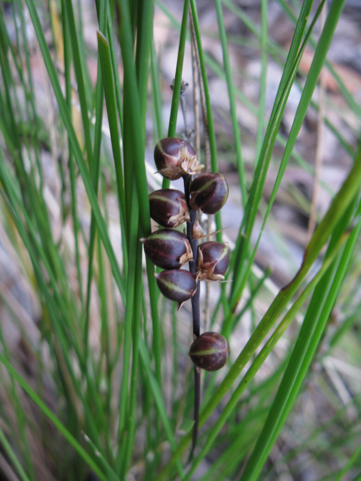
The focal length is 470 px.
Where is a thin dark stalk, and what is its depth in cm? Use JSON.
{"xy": [195, 312], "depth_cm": 9.6}
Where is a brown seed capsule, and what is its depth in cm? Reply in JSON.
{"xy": [167, 248], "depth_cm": 8.4}
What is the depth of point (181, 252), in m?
0.087
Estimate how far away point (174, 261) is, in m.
0.086
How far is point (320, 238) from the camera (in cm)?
6.7
